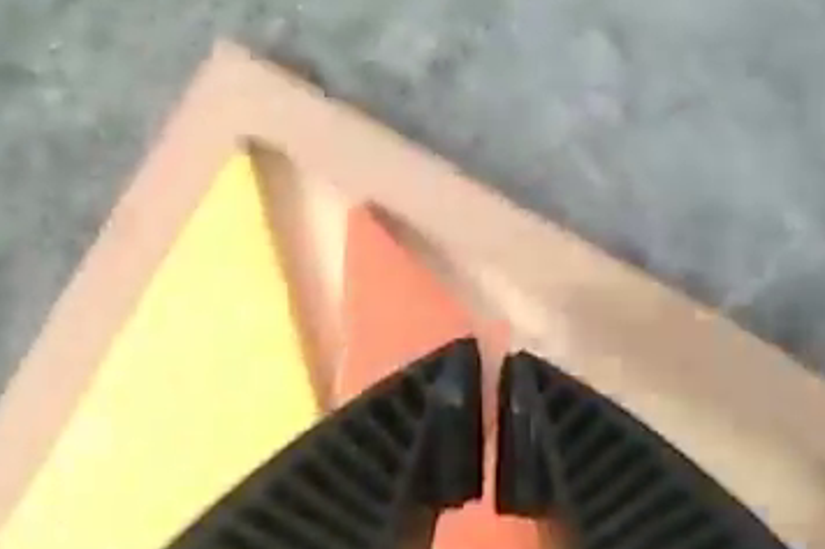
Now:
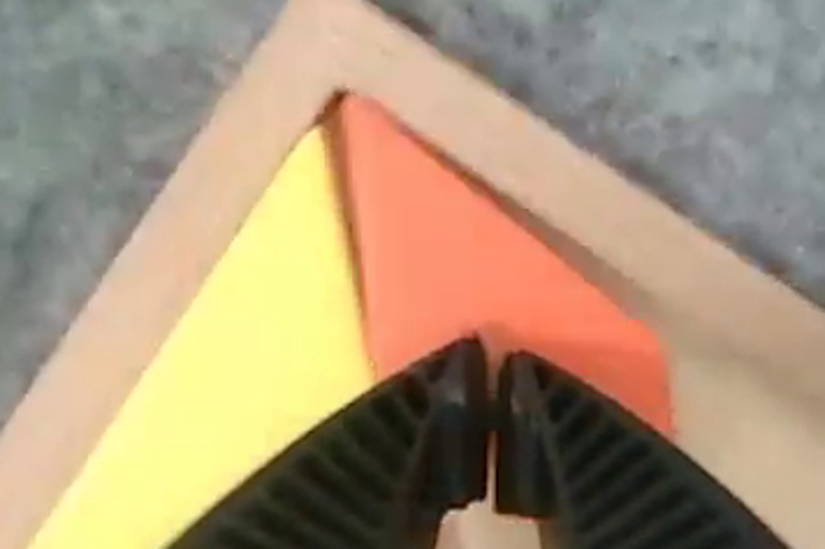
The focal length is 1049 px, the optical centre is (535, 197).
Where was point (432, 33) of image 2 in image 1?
[327, 86]
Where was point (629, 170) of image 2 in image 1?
[507, 190]
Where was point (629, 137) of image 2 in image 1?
[503, 164]
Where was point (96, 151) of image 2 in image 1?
[46, 210]
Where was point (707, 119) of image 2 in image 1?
[568, 145]
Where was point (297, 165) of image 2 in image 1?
[216, 205]
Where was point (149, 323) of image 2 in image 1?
[95, 349]
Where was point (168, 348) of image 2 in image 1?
[112, 369]
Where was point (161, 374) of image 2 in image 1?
[107, 392]
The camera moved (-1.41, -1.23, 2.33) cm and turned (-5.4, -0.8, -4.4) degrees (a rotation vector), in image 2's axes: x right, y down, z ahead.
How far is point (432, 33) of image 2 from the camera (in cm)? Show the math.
In image 1: (327, 86)
Lens distortion: small
With the camera's turn undone = (327, 86) rotated by (5.4, 0.8, 4.4) degrees = (352, -30)
Shift in x = 352 - 432 = -80 px
Pixels from centre = 352 - 535 = -183 px
Depth = (focal length * move right - pixels from centre * move ahead) / shift = (1049 * (-1.41) - (-183) * 2.33) / (-80) = (-1479.09 - (-426.39)) / (-80) = -1052.7 / (-80) = 13.2 cm
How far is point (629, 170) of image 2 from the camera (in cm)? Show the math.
In image 1: (507, 190)
Lens distortion: small
With the camera's turn undone = (507, 190) rotated by (5.4, 0.8, 4.4) degrees = (526, 89)
Shift in x = 526 - 629 = -103 px
Pixels from centre = 526 - 535 = -9 px
Depth = (focal length * move right - pixels from centre * move ahead) / shift = (1049 * (-1.41) - (-9) * 2.33) / (-103) = (-1479.09 - (-20.97)) / (-103) = -1458.12 / (-103) = 14.2 cm
